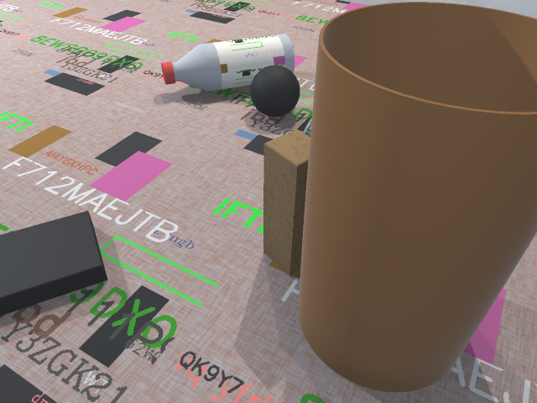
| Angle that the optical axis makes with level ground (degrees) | 41 |
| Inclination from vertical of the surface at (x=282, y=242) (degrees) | 0 |
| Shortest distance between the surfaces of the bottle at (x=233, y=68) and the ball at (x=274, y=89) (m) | 0.037 |
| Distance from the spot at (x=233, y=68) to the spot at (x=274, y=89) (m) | 0.101 |
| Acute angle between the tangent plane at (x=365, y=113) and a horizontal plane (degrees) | 90 |
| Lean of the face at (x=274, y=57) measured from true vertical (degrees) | 26 |
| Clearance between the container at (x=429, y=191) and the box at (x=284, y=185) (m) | 0.006 |
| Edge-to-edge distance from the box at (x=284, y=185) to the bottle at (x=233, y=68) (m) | 0.297 |
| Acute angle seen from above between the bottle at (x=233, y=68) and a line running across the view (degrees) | 20 |
